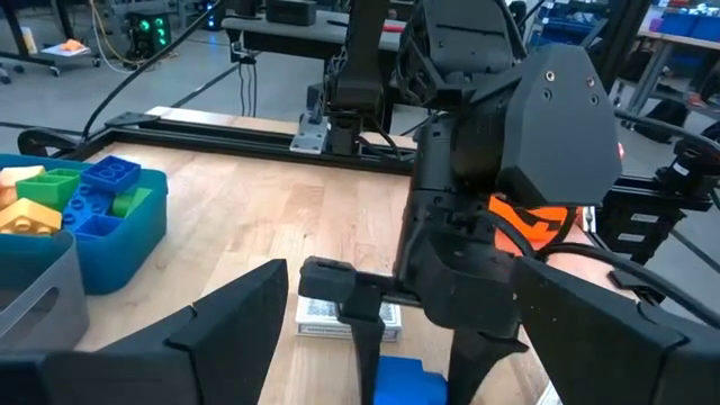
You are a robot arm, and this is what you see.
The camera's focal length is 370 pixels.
distance, fingertips to the blue bin at column 114, row 254: 29.8 cm
approach-axis distance from the jaw tips to the bright blue plastic block at column 110, row 174: 24.6 cm
distance, fingertips to the green block at column 46, row 189: 37.1 cm
